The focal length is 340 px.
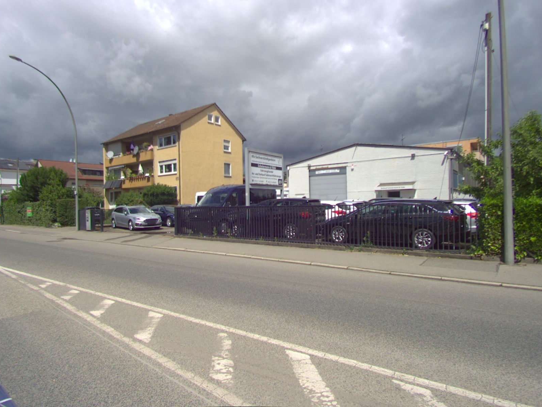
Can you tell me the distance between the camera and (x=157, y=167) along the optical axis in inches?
1384

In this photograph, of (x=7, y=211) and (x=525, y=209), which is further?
(x=7, y=211)

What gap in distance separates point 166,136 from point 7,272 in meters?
28.7

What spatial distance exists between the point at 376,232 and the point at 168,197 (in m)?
24.6

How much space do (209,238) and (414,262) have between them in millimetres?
8038

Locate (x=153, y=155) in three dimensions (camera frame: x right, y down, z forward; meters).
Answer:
(-12.66, -5.07, 35.49)

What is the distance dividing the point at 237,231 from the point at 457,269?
7677 mm

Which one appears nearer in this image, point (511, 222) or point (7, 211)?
point (511, 222)

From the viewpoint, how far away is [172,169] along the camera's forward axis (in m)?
33.9

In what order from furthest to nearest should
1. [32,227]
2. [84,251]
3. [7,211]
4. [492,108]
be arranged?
[7,211], [32,227], [84,251], [492,108]

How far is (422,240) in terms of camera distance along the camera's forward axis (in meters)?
10.3

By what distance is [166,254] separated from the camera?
425 inches

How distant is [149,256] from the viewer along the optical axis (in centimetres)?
1022

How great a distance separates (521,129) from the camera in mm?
9071

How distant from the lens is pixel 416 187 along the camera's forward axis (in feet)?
95.1

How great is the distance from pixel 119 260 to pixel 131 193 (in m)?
26.8

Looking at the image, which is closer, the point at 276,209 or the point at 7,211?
the point at 276,209

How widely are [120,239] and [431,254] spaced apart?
13.1 m

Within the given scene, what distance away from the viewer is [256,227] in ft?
42.0

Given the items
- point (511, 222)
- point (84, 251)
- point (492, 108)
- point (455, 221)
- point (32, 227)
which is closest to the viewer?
point (511, 222)

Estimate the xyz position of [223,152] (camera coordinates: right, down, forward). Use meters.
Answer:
(-5.45, -5.69, 38.15)

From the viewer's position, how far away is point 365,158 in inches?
1242

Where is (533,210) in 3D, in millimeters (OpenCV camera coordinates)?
(5953, 161, 8191)
